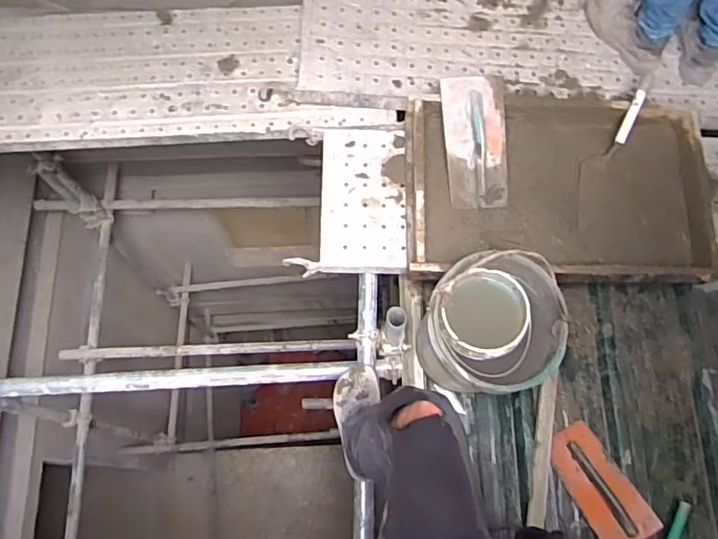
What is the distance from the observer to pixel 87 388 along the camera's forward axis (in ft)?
5.029

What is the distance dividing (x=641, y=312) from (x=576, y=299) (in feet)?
0.617

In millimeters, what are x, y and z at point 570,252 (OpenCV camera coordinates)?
(560, -45, 1468)

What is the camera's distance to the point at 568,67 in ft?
5.510

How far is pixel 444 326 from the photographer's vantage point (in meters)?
1.285

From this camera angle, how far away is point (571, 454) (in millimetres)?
1446

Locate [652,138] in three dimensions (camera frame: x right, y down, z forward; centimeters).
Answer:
(80.4, -35.8, 152.4)

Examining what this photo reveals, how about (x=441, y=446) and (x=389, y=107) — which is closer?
(x=441, y=446)

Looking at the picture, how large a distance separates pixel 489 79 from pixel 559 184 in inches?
13.21

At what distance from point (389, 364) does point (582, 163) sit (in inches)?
30.27

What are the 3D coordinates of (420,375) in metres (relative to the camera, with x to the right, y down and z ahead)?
(0.166, 0.285, 1.499)

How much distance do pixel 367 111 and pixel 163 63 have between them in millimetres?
615

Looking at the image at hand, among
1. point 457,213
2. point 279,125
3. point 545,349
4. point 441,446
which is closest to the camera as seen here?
point 441,446

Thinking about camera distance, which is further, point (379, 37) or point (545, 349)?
point (379, 37)

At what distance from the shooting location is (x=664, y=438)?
1476 mm

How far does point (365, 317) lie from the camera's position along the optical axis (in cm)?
150.3

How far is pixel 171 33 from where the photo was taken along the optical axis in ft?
5.786

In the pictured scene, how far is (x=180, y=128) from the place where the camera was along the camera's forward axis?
64.61 inches

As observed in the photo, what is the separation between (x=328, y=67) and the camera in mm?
1627

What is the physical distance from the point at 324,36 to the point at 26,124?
868 millimetres

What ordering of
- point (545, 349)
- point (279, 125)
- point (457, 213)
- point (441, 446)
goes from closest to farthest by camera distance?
1. point (441, 446)
2. point (545, 349)
3. point (457, 213)
4. point (279, 125)

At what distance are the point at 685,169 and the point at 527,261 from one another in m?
0.616

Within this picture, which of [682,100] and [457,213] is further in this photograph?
[682,100]
